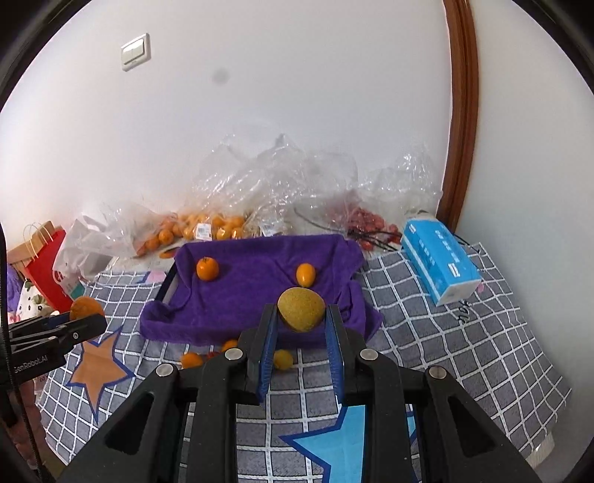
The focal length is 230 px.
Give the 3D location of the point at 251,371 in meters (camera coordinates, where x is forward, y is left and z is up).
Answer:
(0.067, 0.017, -0.039)

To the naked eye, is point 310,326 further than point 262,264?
No

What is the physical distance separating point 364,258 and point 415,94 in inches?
16.46

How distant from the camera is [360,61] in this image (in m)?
0.357

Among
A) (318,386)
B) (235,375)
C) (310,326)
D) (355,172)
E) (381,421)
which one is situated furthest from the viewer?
(355,172)

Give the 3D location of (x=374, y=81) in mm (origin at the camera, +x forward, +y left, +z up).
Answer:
(386, -160, 383)

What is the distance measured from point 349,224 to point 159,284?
1.321ft

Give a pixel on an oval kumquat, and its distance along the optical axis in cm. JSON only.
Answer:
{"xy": [305, 274], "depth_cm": 36.1}

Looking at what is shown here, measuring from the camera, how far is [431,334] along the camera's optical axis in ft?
0.884

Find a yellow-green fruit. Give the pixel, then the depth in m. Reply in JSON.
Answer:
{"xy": [300, 310], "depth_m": 0.111}

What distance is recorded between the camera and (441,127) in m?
0.445

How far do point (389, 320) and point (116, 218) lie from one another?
1.768ft

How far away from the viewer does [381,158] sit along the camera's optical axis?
50.3 cm

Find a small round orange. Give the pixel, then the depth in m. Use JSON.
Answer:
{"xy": [206, 268], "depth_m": 0.377}

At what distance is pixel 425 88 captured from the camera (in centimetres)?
38.4

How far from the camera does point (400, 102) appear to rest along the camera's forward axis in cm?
41.5

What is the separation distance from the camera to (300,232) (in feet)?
1.509

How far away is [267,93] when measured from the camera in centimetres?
40.1

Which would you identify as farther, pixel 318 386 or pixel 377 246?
pixel 377 246

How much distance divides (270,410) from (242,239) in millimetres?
310

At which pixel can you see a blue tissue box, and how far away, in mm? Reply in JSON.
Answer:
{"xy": [440, 260], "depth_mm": 310}
